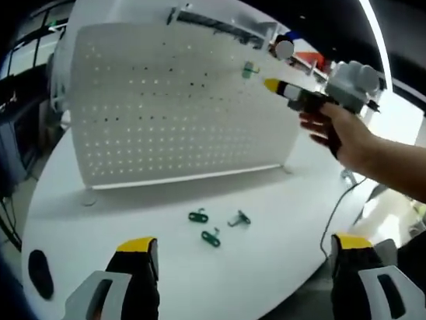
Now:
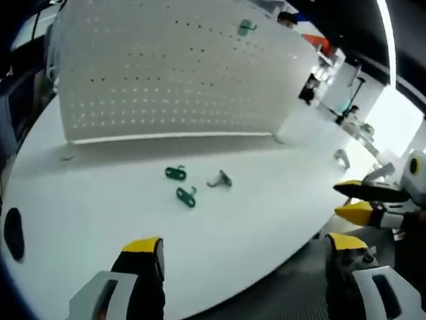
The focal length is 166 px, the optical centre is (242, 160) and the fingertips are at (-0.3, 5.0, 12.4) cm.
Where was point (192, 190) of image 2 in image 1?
[215, 232]
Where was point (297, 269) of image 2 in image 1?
[315, 287]
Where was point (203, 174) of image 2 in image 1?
[223, 215]
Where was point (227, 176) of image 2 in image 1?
[245, 215]
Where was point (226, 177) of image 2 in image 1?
[245, 216]
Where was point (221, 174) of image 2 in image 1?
[240, 214]
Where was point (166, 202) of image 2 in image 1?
[192, 244]
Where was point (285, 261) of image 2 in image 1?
[304, 282]
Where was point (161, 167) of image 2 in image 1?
[183, 211]
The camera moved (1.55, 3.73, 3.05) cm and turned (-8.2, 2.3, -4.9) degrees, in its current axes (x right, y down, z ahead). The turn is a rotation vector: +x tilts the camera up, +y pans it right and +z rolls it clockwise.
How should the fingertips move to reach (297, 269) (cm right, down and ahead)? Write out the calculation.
Match in image 1: (315, 287)
Lens distortion: too large to triangulate
Depth by eye ≈ 24.4 cm
Right of the camera ≈ 10.0 cm
Down from the camera ≈ 19.8 cm
Offset = (right, down, depth) - fingertips = (10.0, 19.8, 24.4) - (-0.3, 5.0, 12.4) = (10.3, 14.8, 12.0) cm
Is that point where the fingertips would close? no
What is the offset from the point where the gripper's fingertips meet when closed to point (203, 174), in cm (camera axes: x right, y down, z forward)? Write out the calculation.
Match in image 1: (223, 215)
Lens distortion: too large to triangulate
Depth by eye ≈ 35.4 cm
Right of the camera ≈ -8.6 cm
Down from the camera ≈ 2.9 cm
Offset = (right, down, depth) - fingertips = (-8.6, 2.9, 35.4) - (-0.3, 5.0, 12.4) = (-8.3, -2.1, 23.0) cm
Is that point where the fingertips would close? no
